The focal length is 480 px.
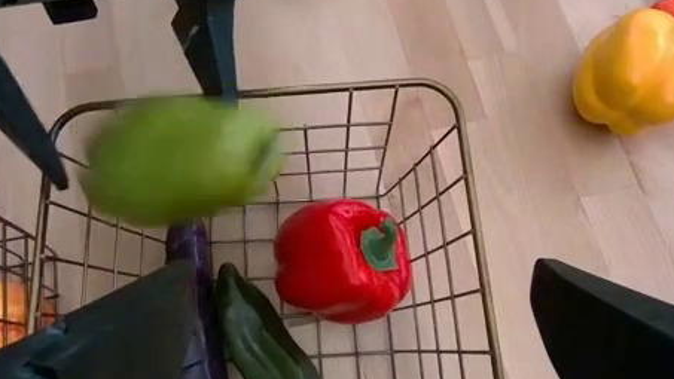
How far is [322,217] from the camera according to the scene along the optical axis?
0.916 feet

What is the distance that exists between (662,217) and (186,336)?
0.380 metres

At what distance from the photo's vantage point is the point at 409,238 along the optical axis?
0.357 meters

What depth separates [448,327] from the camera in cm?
33.5

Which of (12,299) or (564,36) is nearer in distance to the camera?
(12,299)

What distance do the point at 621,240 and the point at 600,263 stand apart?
2.5 centimetres

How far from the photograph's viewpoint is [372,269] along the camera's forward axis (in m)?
0.275

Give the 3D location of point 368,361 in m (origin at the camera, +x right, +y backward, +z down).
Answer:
(0.021, -0.327, 0.119)

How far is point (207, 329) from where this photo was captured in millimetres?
297

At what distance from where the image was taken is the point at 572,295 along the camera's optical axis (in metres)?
0.092

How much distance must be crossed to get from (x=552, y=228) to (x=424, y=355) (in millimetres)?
134

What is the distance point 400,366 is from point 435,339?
0.030 m

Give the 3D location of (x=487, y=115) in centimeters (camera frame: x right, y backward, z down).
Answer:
(11.9, -39.2, -5.9)

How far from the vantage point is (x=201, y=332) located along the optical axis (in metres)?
0.294

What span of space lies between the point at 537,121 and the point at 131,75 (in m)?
0.334

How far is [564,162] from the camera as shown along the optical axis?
1.243ft

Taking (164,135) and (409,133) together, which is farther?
(409,133)

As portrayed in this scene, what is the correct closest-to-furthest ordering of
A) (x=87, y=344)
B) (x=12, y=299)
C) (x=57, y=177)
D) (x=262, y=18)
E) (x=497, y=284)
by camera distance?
(x=87, y=344)
(x=57, y=177)
(x=12, y=299)
(x=497, y=284)
(x=262, y=18)

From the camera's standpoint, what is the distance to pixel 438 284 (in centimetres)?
34.5

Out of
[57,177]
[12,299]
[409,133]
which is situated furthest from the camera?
[409,133]

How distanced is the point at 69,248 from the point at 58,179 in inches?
7.47

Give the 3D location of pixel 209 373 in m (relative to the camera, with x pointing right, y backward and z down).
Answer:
(-0.079, -0.287, 0.113)

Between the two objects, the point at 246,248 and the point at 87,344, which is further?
the point at 246,248
